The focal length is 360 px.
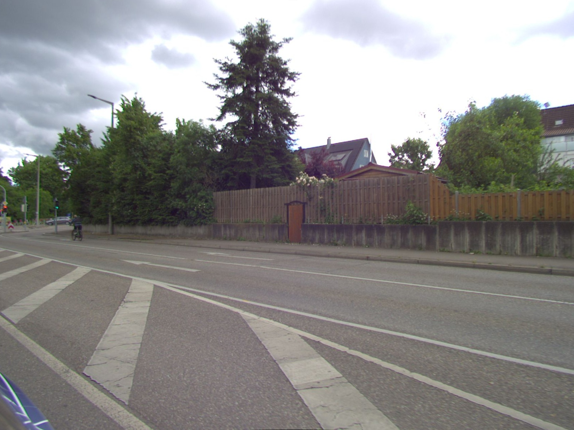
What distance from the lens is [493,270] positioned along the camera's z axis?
898 cm

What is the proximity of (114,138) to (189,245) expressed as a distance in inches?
598

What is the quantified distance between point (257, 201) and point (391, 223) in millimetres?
7875

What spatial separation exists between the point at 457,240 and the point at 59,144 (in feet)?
124

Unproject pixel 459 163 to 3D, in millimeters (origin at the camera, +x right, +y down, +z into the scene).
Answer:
(8465, -2450, 17317)

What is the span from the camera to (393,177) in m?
15.3

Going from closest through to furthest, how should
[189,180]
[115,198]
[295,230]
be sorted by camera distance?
[295,230] → [189,180] → [115,198]

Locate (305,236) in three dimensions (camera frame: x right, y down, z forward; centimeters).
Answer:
(86, 100, 1679)

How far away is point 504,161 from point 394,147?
18.9ft

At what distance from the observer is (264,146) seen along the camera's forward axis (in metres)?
20.7

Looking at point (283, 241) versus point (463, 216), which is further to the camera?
point (283, 241)

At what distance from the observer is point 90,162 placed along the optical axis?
34303mm

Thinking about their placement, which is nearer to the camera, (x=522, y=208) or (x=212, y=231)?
(x=522, y=208)

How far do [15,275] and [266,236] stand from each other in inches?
413

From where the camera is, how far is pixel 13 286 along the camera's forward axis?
28.4 ft

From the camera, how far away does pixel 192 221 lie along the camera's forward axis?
74.6 ft

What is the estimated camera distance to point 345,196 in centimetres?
1554

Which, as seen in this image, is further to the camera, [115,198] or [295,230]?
[115,198]

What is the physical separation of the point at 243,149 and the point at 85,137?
82.7 feet

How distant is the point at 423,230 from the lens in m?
13.1

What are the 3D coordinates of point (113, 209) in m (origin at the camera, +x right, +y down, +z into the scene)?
(-14.27, -0.41, 29.74)

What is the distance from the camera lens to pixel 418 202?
43.7ft

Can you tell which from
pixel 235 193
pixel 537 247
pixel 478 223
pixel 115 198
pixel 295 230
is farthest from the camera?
pixel 115 198
